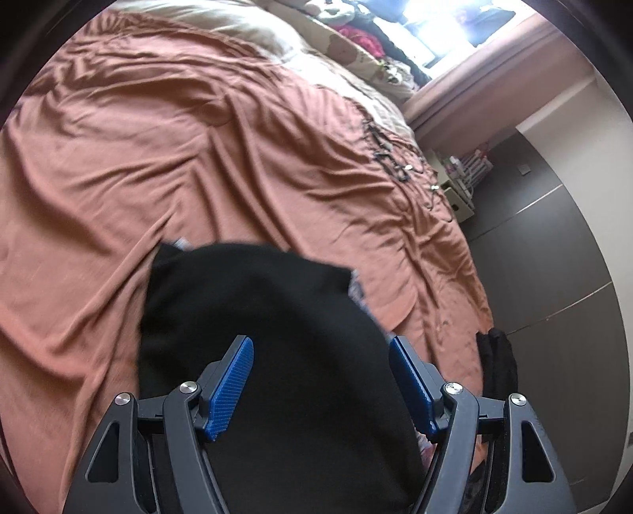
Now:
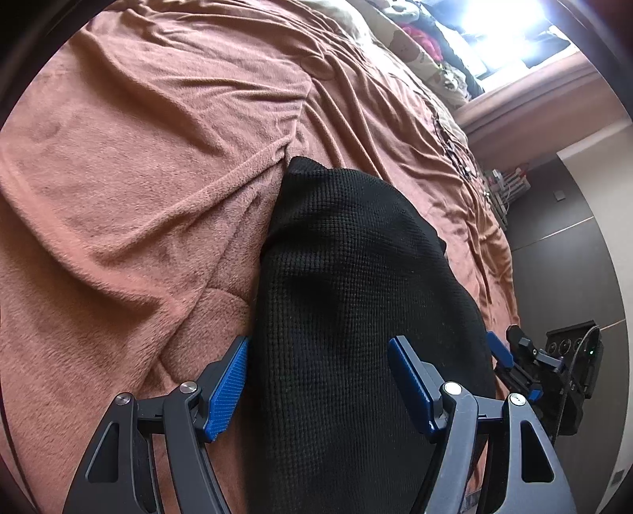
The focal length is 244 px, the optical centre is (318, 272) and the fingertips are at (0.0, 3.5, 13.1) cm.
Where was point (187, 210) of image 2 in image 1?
[91, 311]
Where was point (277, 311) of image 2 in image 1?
[154, 380]
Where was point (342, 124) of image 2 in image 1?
[228, 175]
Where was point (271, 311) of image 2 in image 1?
[150, 380]
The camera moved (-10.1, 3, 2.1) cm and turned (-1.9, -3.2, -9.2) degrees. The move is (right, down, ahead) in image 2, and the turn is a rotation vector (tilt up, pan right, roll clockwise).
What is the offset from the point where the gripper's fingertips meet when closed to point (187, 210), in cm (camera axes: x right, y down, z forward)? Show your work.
Match in image 1: (91, 311)
Lens distortion: too large to triangulate
Estimated depth ≈ 11.1 cm
Right of the camera ≈ -6.8 cm
Down from the camera ≈ -3.3 cm
From the fingertips = (right, down, depth) - fingertips = (-6.8, -3.3, 11.1) - (0.0, 3.5, 13.1) = (-6.8, -6.8, -2.0) cm
Between the fingers? no
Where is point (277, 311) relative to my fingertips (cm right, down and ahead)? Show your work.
Match in image 1: (154, 380)
Lens distortion: too large to triangulate
Estimated depth ≈ 11.3 cm
Right of the camera = (x - centre x) · depth / focal length = (277 - 318) · 11.3 / 244 = -1.9 cm
Down from the camera = (y - centre y) · depth / focal length = (311 - 272) · 11.3 / 244 = 1.8 cm
From the fingertips = (right, down, depth) - fingertips = (-1.9, 1.8, 11.3) - (0.0, 3.5, 13.1) = (-1.9, -1.7, -1.8) cm
Between the fingers? no
